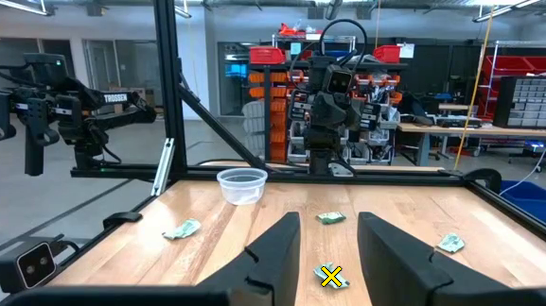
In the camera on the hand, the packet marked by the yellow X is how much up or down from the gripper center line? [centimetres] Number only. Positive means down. +20.7
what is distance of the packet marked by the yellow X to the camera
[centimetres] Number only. 39.0
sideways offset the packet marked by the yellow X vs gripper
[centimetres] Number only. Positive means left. -3.2
